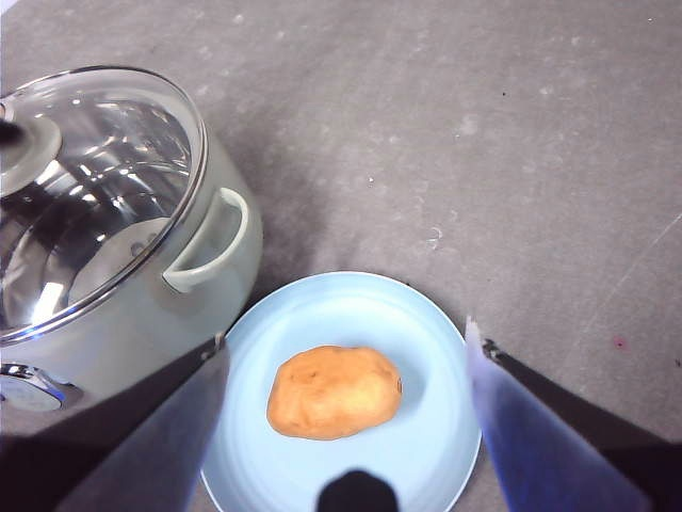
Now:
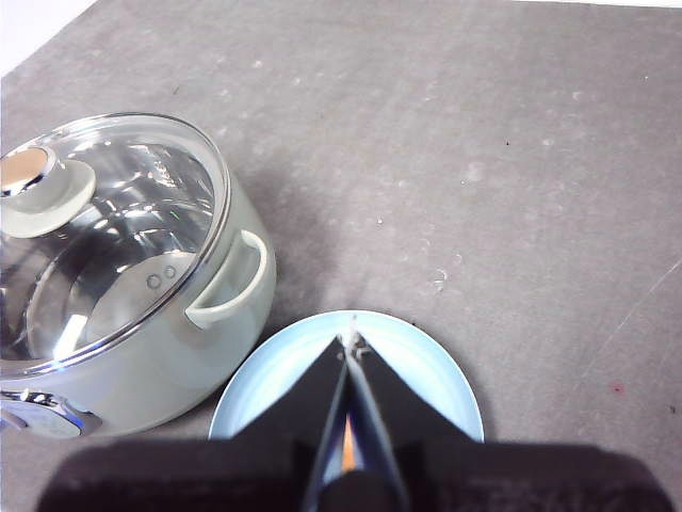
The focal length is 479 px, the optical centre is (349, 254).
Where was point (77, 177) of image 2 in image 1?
[41, 136]
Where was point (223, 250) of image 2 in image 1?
[201, 208]
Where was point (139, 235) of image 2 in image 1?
[117, 200]
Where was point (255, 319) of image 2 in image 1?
[241, 283]
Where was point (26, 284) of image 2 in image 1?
[2, 254]
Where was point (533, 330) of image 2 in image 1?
[532, 286]
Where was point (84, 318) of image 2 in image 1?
[63, 287]
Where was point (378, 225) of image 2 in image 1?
[369, 184]
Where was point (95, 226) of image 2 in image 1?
[70, 192]
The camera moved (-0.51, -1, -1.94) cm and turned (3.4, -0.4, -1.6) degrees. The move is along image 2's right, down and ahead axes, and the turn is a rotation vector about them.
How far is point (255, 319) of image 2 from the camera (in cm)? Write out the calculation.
Match in image 1: (241, 283)
Lens distortion: small
Corrected for the turn = (241, 283) rotated by (-3.4, 0.4, 1.6) degrees = (243, 309)
Shift in x = 243 - 255 = -12 px
Pixels from centre = 243 - 349 = -106 px
Depth = (focal length × move right - pixels from centre × move ahead) / shift = (479 × (-0.51) - (-106) × (-1.94)) / (-12) = (-244.29 - 205.64) / (-12) = -449.93 / (-12) = 37.5 cm
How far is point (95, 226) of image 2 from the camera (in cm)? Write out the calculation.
Match in image 1: (70, 192)
Lens distortion: small
Corrected for the turn = (70, 192) rotated by (-3.4, 0.4, 1.6) degrees = (78, 213)
Shift in x = 78 - 95 = -17 px
Pixels from centre = 78 - 349 = -271 px
Depth = (focal length × move right - pixels from centre × move ahead) / shift = (479 × (-0.51) - (-271) × (-1.94)) / (-17) = (-244.29 - 525.74) / (-17) = -770.03 / (-17) = 45.3 cm
